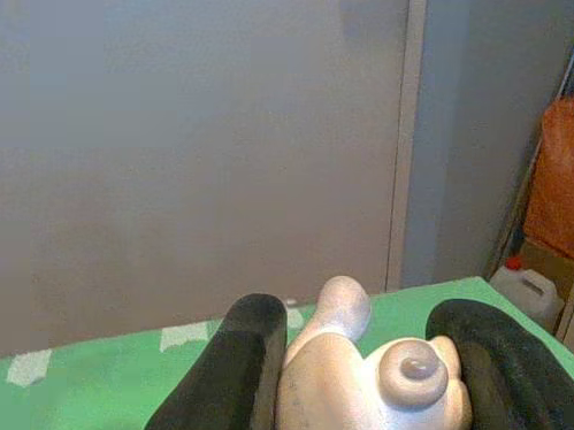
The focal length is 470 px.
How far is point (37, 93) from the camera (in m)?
0.662
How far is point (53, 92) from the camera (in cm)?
66.9
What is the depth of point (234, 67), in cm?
75.4
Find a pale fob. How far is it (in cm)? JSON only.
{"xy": [356, 416], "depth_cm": 7.2}
